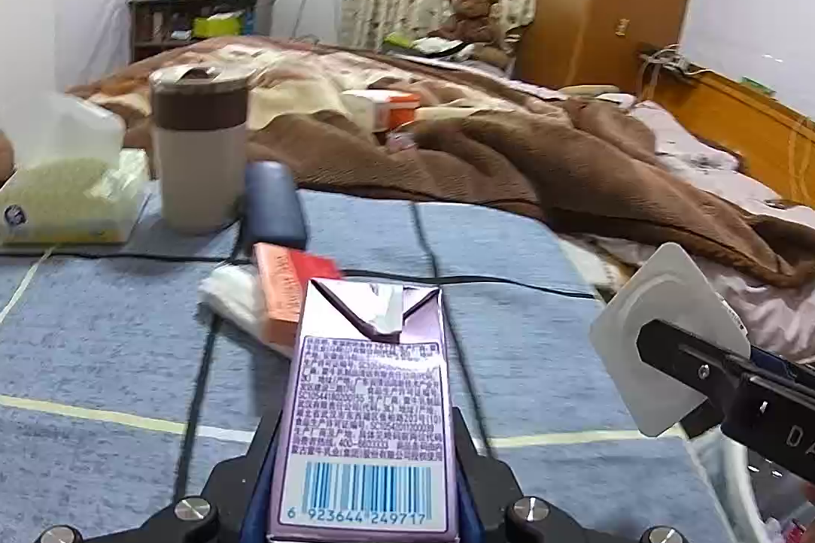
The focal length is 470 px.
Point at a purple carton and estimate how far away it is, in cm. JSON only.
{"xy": [363, 499], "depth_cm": 8.2}
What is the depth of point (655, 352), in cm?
15.6
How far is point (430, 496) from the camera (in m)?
0.082
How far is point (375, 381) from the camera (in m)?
0.099
